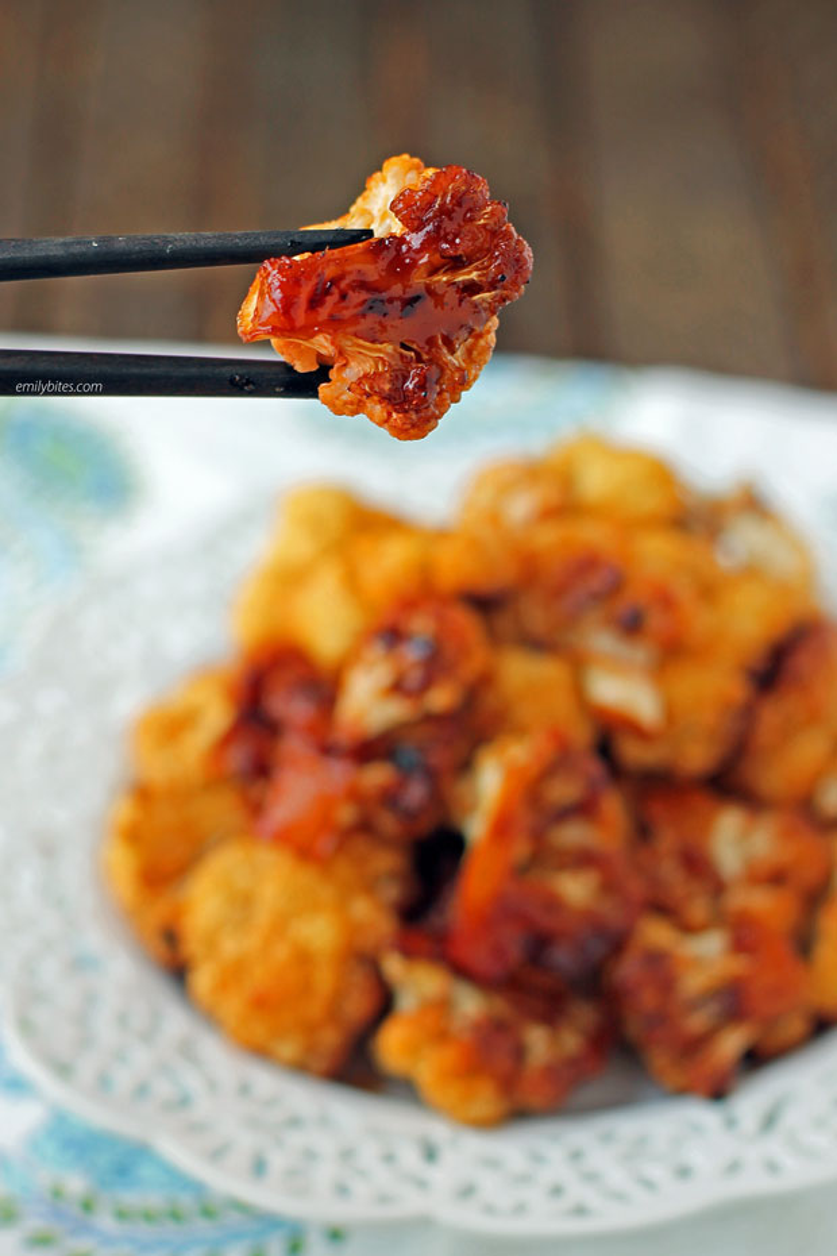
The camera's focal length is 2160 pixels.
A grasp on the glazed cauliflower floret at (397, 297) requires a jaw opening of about 36 millimeters.
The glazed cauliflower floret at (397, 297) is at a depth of 300 millimeters.
